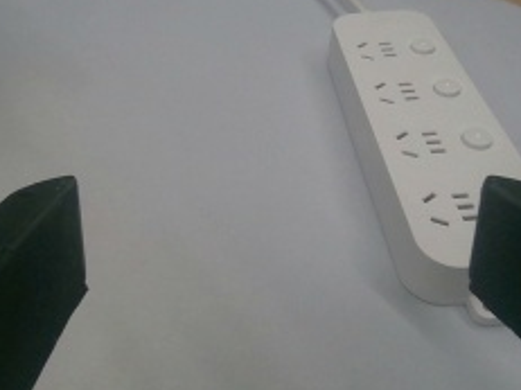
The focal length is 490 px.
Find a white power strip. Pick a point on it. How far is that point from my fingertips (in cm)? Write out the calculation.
Where the fingertips would meet: pixel (263, 197), depth: about 11.2 cm
White power strip: pixel (429, 138), depth: about 24.8 cm
Ahead = object depth - fingertip depth = 24.8 - 11.2 = 13.6 cm
Right of the fingertips: about 9.5 cm
Down from the fingertips: about -2.2 cm
Straight-line distance = sqrt(ahead^2 + right^2 + down^2) = sqrt(13.6^2 + 9.5^2 + (-2.2)^2) = 16.7 cm
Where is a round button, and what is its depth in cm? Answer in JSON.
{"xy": [477, 138], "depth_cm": 24.4}
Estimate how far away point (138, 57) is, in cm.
36.3
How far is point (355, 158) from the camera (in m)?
0.284
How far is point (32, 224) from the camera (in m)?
0.073
